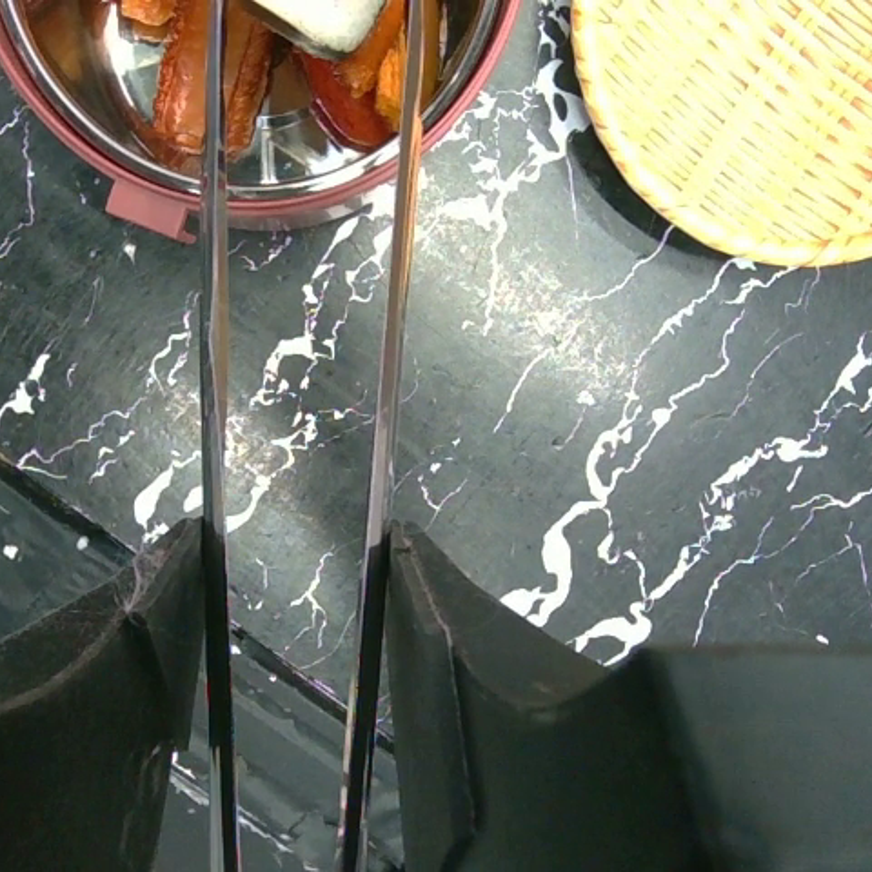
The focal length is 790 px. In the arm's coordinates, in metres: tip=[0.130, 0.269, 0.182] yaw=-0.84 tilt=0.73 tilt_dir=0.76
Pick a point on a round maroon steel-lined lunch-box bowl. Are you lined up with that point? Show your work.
Round maroon steel-lined lunch-box bowl: at (304, 191)
Spot straight below the gripper: (318, 426)
Offset right in the picture ≈ -0.001 m
Offset up in the picture ≈ 0.075 m
Picture right, in the arm's axes = (cos(yaw), sin(yaw)) = (cos(-0.84), sin(-0.84)) = (0.667, -0.745)
Picture up, in the arm's axes = (-sin(yaw), cos(yaw)) = (0.745, 0.667)
Move = offset right × picture right + offset up × picture up = -0.001 × (0.667, -0.745) + 0.075 × (0.745, 0.667) = (0.055, 0.051) m
Goal = tip + move = (0.130, 0.269) + (0.055, 0.051) = (0.185, 0.320) m
Distance to move = √(0.055² + 0.051²) = 0.075 m
Lined up (within 0.02 m)? 0.075 ≥ 0.02, so no
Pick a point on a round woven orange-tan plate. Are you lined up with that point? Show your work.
Round woven orange-tan plate: at (812, 122)
Spot straight below the gripper: (318, 426)
Offset right in the picture ≈ 0.183 m
Offset up in the picture ≈ 0.114 m
Picture right, in the arm's axes = (cos(yaw), sin(yaw)) = (cos(-0.84), sin(-0.84)) = (0.667, -0.745)
Picture up, in the arm's axes = (-sin(yaw), cos(yaw)) = (0.745, 0.667)
Move = offset right × picture right + offset up × picture up = 0.183 × (0.667, -0.745) + 0.114 × (0.745, 0.667) = (0.207, -0.060) m
Goal = tip + move = (0.130, 0.269) + (0.207, -0.060) = (0.337, 0.209) m
Distance to move = √(0.207² + (-0.060)²) = 0.216 m
Lined up (within 0.02 m)? 0.216 ≥ 0.02, so no
